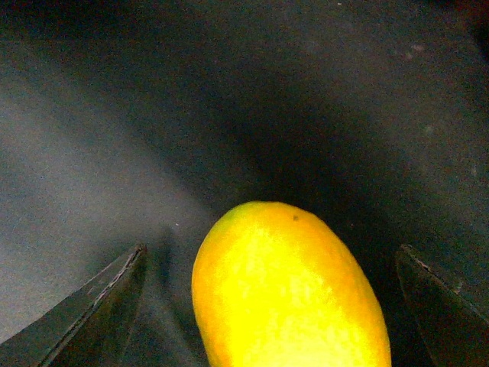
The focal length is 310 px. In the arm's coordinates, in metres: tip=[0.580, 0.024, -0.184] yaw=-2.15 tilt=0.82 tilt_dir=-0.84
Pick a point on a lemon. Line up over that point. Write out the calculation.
Lemon: at (284, 297)
Where the gripper would land: (268, 255)
Gap right in the image ≈ -0.005 m (measured in the arm's xy plane; from this camera angle, the point appears right of the landing spot)
Gap up in the image ≈ -0.010 m
Image right, in the arm's axes = (cos(yaw), sin(yaw)) = (cos(-2.15), sin(-2.15)) = (-0.547, -0.837)
Image up, in the arm's axes = (-sin(yaw), cos(yaw)) = (0.837, -0.547)
Move = gap right × image right + gap up × image up = -0.005 × (-0.547, -0.837) + (-0.010) × (0.837, -0.547) = (-0.006, 0.010) m
Goal = tip + move = (0.580, 0.024) + (-0.006, 0.010) = (0.574, 0.034) m
Distance to move = √((-0.006)² + 0.010²) = 0.012 m
Lined up already (within 0.02 m)? 0.012 < 0.02, so yes
